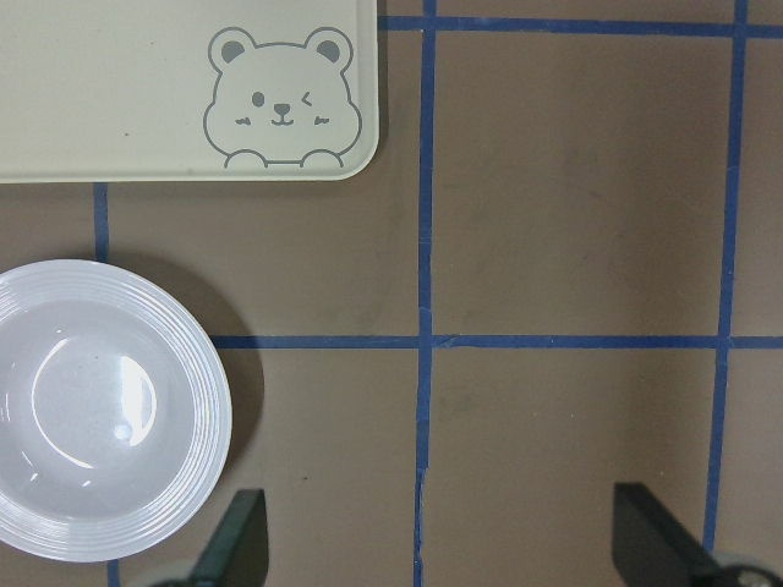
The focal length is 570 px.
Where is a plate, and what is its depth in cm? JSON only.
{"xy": [99, 410], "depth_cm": 43.3}
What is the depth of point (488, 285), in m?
0.44
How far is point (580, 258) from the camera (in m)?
0.44
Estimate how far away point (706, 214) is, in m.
0.44
